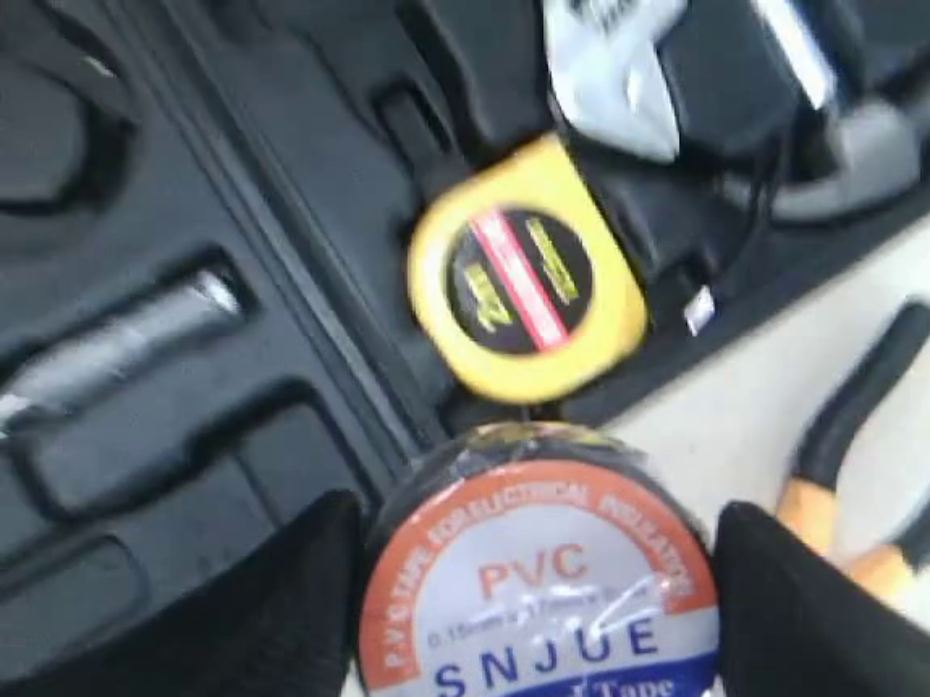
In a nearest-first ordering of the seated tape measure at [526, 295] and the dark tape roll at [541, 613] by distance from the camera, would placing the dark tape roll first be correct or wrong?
Correct.

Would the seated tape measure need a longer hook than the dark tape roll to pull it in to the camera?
Yes.

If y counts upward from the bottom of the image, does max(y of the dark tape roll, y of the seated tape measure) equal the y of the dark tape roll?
No.

